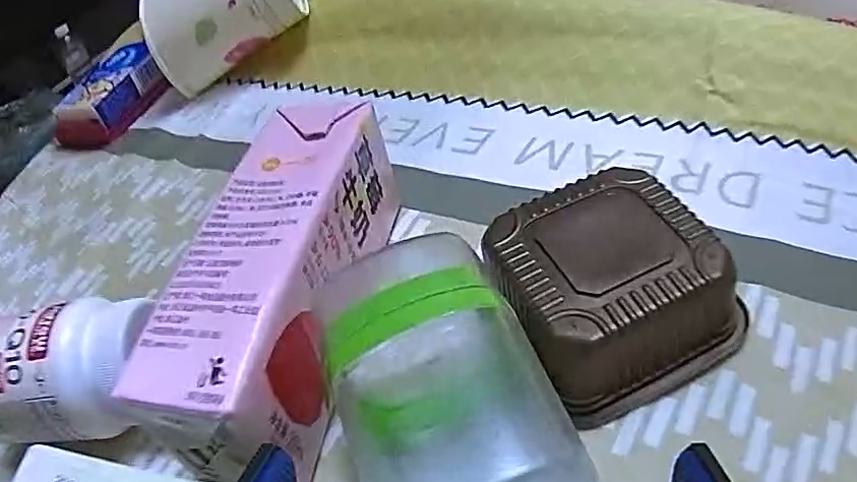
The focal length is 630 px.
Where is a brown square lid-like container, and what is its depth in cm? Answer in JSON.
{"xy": [620, 285], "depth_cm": 16.3}
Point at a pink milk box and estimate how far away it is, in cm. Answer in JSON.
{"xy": [225, 367], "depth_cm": 13.9}
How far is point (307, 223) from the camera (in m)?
0.170
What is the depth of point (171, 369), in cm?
14.1
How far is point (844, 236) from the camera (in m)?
0.194
